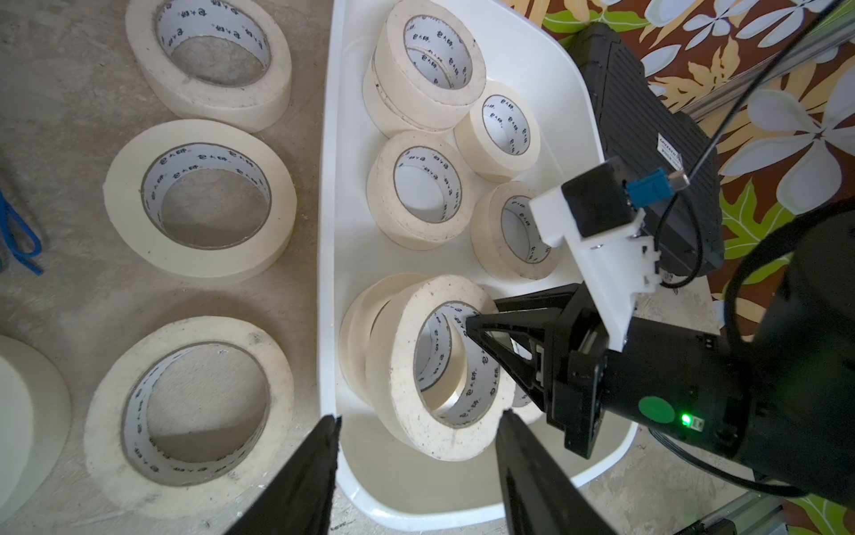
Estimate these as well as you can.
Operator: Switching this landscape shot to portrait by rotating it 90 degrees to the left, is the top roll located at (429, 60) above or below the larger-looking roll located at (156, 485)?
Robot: Above.
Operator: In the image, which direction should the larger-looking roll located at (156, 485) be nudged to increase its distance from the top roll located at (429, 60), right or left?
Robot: Left.
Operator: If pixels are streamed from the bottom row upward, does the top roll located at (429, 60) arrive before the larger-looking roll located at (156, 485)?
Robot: No.
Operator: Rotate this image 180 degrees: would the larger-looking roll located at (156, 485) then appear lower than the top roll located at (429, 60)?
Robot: No.
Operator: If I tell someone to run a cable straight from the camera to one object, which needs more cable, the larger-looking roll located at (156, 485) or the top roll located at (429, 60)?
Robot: The top roll.
